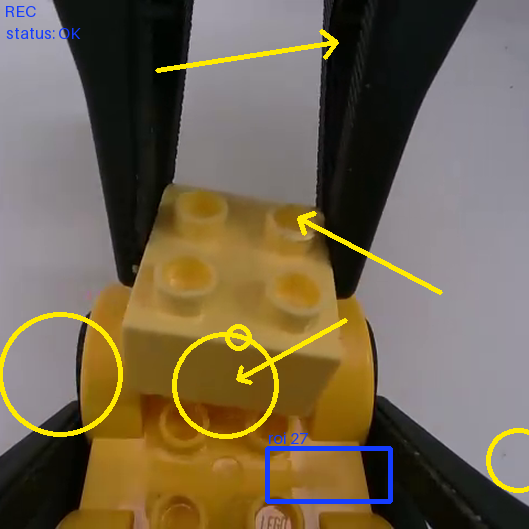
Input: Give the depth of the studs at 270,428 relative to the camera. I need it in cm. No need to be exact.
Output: 8
